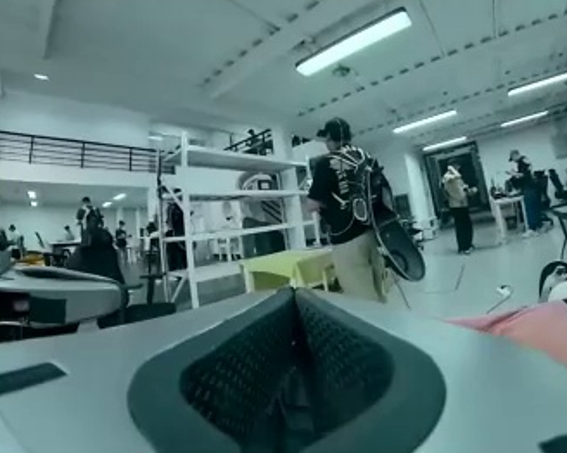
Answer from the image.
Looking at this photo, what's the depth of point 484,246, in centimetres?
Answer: ~402.6 cm
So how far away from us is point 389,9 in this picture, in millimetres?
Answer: ~1855 mm
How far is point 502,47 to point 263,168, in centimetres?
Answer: ~388.4 cm
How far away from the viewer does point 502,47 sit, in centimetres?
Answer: ~234.2 cm
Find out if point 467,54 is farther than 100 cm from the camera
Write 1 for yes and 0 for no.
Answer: 1
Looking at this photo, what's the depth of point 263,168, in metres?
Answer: ~3.687 m
